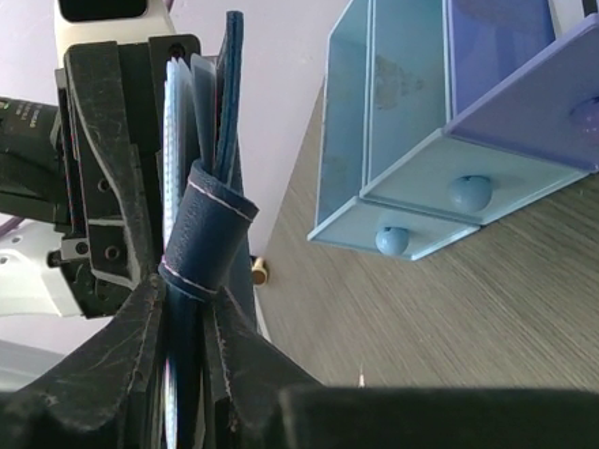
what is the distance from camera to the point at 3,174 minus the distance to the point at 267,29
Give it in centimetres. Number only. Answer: -39
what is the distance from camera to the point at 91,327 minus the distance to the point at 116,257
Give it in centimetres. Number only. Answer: 59
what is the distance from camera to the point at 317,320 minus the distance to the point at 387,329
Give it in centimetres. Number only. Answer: 12
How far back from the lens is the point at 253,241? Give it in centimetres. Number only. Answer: 80
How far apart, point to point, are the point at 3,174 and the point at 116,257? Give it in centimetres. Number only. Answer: 13
